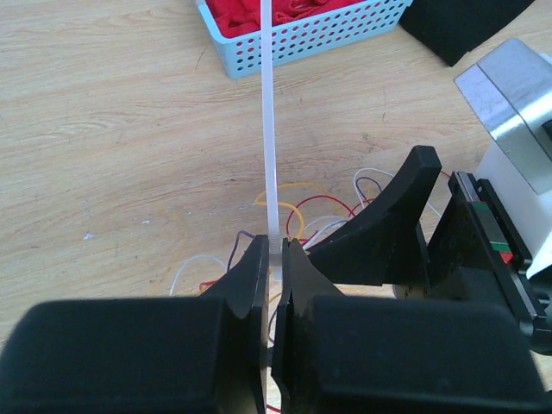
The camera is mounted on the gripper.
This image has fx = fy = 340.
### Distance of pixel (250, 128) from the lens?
45.3 centimeters

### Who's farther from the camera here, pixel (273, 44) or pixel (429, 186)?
pixel (273, 44)

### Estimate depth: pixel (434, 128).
47.1 centimeters

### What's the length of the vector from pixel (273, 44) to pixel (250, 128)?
11.1 centimeters

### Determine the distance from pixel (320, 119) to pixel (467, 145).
20.8 centimeters

